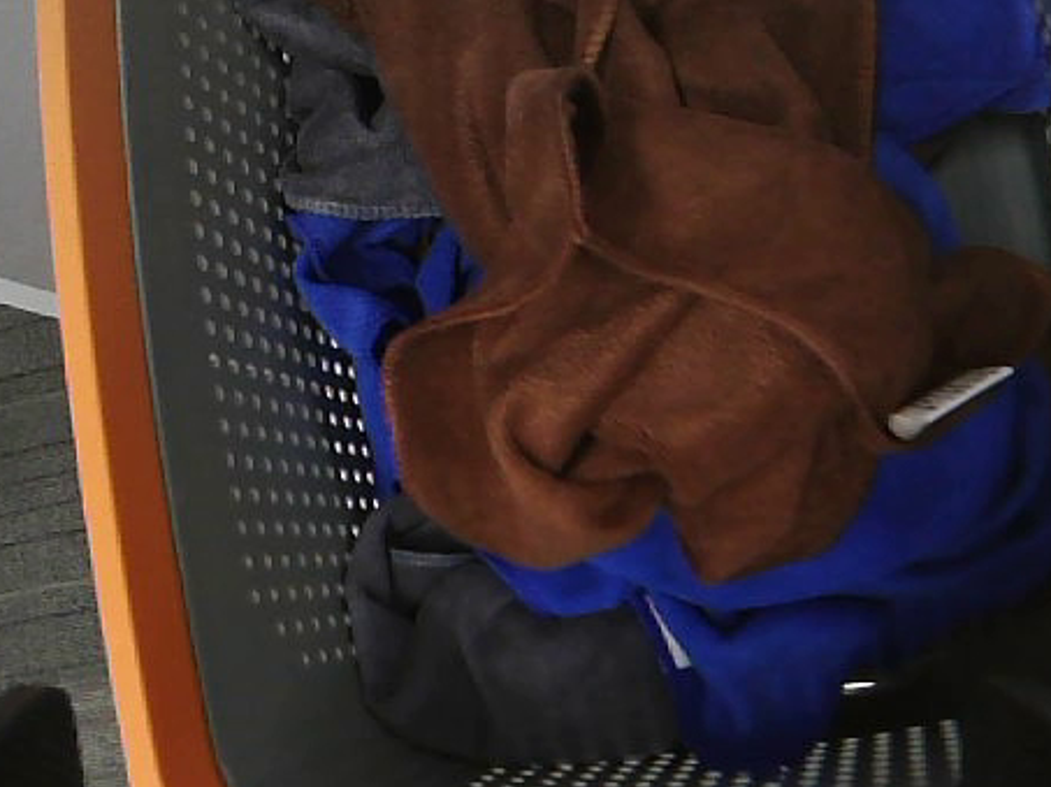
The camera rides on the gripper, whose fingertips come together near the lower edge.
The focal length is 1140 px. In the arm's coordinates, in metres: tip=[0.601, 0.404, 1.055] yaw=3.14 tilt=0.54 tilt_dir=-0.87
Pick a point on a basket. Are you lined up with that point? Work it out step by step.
Basket: at (226, 542)
Where the gripper would land: (793, 606)
Offset right in the picture: about -0.156 m
Offset up in the picture: about 0.017 m
Picture right, in the arm's axes = (cos(yaw), sin(yaw)) = (cos(3.14), sin(3.14)) = (-1.000, 0.002)
Picture up, in the arm's axes = (-sin(yaw), cos(yaw)) = (-0.002, -1.000)
Move = offset right * picture right + offset up * picture up = -0.156 * (-1.000, 0.002) + 0.017 * (-0.002, -1.000) = (0.156, -0.017) m
Target = tip + move = (0.601, 0.404) + (0.156, -0.017) = (0.757, 0.387) m
Length of the move = sqrt(0.156^2 + (-0.017)^2) = 0.157 m
Lined up (within 0.02 m)? 0.157 >= 0.02, so no
